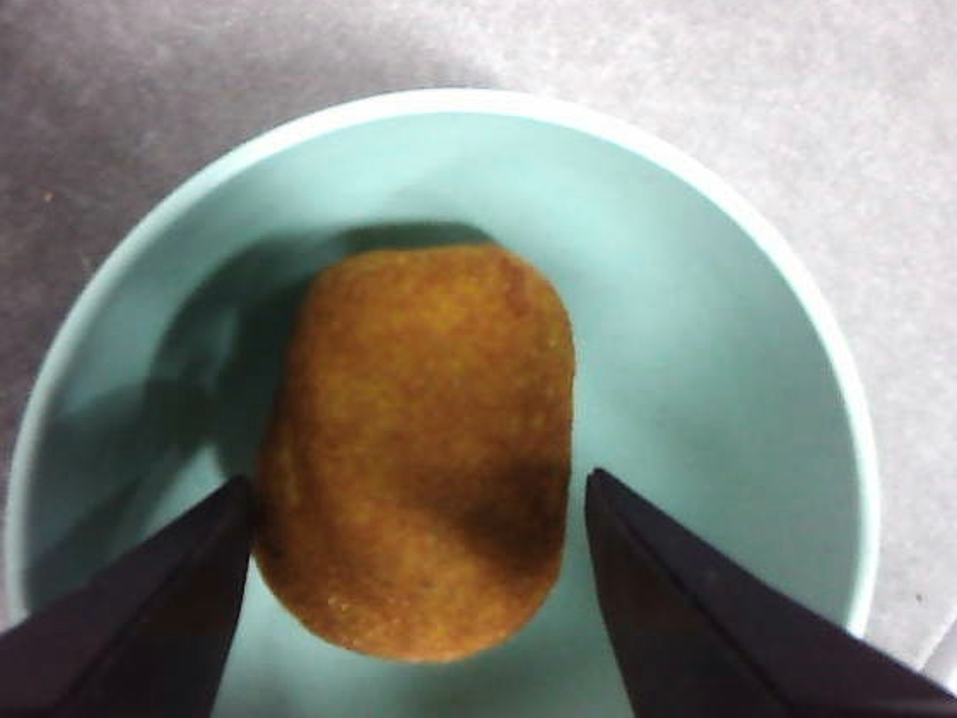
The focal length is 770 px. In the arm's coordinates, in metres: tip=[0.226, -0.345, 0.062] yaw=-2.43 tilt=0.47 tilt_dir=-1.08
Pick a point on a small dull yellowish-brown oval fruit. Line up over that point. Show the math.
Small dull yellowish-brown oval fruit: at (419, 452)
Where the gripper would land: (429, 495)
Error right in the image ≈ -0.003 m
Error up in the image ≈ 0.008 m
Image right, in the arm's axes = (cos(yaw), sin(yaw)) = (cos(-2.43), sin(-2.43)) = (-0.757, -0.653)
Image up, in the arm's axes = (-sin(yaw), cos(yaw)) = (0.653, -0.757)
Move = error right × image right + error up × image up = -0.003 × (-0.757, -0.653) + 0.008 × (0.653, -0.757) = (0.007, -0.004) m
Target = tip + move = (0.226, -0.345) + (0.007, -0.004) = (0.233, -0.349) m
Length of the move = √(0.007² + (-0.004)²) = 0.008 m
Already lined up (within 0.02 m)? 0.008 < 0.02, so yes
